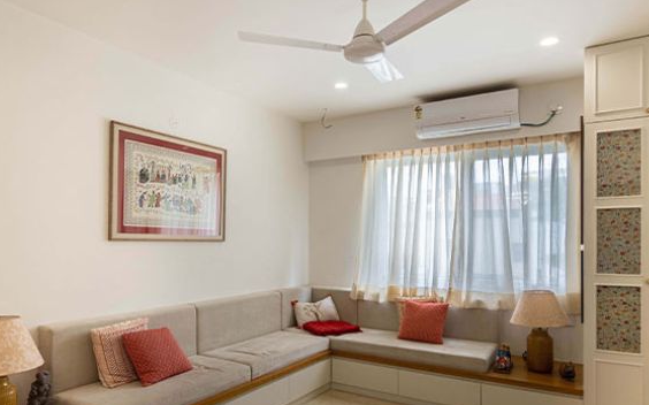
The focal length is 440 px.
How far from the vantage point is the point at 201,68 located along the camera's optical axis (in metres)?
3.67

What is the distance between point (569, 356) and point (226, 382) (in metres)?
2.97

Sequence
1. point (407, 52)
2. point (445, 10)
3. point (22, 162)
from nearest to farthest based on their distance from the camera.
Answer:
point (445, 10) → point (22, 162) → point (407, 52)

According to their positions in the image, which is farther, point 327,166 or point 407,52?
point 327,166

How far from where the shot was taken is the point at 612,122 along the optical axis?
321cm

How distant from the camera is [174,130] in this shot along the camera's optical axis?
3697 mm

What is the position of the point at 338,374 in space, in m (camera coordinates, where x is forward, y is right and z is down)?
(4.17, 0.14, 1.67)

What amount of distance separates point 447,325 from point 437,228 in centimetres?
98

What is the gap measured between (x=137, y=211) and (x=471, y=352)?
298 centimetres

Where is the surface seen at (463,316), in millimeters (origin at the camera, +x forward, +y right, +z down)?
(4327, 1358, 1131)

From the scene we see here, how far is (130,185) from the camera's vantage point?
3.29m

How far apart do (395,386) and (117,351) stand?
7.80 ft

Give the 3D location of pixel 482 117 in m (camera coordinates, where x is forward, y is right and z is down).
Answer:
(4.08, 1.41, -0.75)

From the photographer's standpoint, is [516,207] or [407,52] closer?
[407,52]

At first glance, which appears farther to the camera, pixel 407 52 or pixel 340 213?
pixel 340 213

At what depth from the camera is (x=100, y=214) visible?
10.1 feet

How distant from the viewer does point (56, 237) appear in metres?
2.80

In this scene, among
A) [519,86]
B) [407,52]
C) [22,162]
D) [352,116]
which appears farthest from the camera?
[352,116]

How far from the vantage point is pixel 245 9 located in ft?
8.94

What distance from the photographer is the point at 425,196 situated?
4692 millimetres

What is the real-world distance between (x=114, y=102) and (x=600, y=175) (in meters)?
3.54

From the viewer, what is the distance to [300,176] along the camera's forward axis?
5347 millimetres

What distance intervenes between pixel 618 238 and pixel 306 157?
10.7 feet
